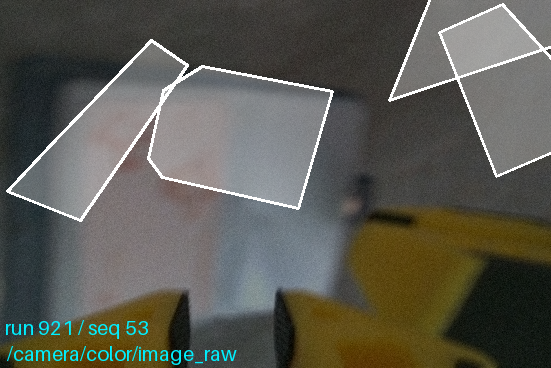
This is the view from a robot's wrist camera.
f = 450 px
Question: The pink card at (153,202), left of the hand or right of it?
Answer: left

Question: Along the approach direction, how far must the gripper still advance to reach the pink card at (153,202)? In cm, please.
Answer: 6.1 cm

